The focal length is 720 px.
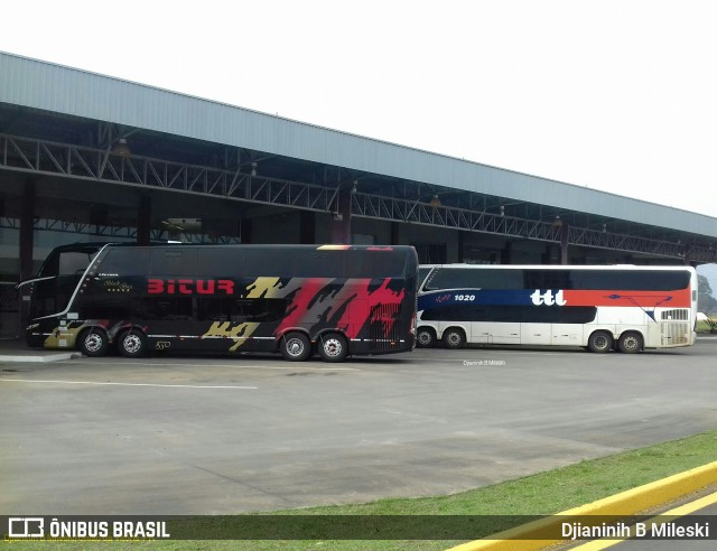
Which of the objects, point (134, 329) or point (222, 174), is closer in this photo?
point (134, 329)

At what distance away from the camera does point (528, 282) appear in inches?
1094

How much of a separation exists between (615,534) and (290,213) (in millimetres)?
30604

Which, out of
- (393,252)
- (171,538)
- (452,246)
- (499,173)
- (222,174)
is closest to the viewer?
(171,538)

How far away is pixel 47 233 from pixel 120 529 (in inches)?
1138

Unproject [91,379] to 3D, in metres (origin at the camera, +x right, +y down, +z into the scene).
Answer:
(-5.79, 2.25, 15.56)

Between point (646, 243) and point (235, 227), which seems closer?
point (235, 227)

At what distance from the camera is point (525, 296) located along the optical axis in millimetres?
27781

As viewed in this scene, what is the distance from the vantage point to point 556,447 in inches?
353

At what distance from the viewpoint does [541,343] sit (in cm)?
2759

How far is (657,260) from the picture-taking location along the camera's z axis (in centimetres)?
5628

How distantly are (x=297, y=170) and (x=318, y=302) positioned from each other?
30.1ft

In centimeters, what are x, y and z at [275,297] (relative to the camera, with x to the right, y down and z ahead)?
(-247, 65, 2130)

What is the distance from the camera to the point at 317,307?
21.2m

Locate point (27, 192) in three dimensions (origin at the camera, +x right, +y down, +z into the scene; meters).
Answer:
(-13.25, -3.34, 28.75)

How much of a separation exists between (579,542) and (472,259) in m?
41.5

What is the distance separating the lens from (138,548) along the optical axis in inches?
187

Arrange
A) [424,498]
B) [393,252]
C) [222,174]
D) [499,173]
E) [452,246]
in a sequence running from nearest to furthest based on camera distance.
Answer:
[424,498]
[393,252]
[222,174]
[499,173]
[452,246]

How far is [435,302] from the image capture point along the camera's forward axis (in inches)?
1137

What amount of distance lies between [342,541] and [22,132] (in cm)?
2261

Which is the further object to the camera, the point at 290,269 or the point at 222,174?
the point at 222,174

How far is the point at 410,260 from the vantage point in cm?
2092

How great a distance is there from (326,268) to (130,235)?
15.5 metres
